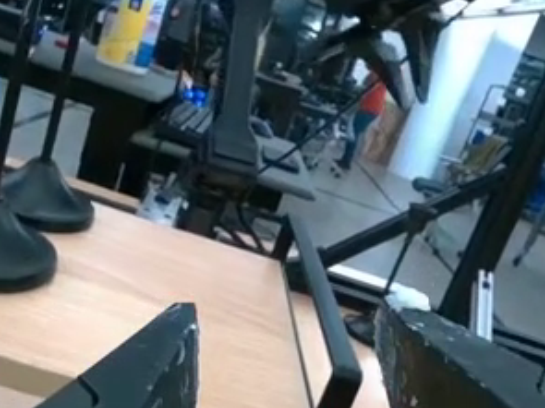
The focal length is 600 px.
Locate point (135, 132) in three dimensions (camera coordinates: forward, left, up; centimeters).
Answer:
(109.5, 25.4, 13.3)

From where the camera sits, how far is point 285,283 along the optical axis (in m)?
0.362

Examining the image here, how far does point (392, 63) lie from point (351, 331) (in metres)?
0.317

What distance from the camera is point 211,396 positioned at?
0.731 feet

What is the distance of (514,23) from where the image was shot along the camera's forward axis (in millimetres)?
4339

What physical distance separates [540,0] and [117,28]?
3.833 metres

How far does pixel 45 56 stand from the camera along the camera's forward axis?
112.5cm

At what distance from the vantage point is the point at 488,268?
0.816 m

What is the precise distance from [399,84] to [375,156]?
13.345 feet

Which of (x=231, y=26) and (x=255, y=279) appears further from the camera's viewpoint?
(x=231, y=26)

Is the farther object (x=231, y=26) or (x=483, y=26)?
(x=483, y=26)

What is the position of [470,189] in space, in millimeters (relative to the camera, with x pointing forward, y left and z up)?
(801, -256, 19)

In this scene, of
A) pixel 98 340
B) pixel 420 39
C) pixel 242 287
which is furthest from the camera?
pixel 420 39

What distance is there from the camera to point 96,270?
0.951 ft

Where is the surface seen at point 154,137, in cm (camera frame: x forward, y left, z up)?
(110.1, 22.1, 12.3)

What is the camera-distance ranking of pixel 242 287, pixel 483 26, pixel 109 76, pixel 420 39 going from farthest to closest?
1. pixel 483 26
2. pixel 109 76
3. pixel 420 39
4. pixel 242 287

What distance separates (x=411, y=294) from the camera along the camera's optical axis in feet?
2.925

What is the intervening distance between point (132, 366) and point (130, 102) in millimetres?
1054

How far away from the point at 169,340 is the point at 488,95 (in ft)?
15.226

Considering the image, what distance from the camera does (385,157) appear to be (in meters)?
4.611

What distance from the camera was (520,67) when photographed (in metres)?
4.315

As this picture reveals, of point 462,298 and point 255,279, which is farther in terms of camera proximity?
point 462,298

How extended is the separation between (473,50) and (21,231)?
454.3 cm
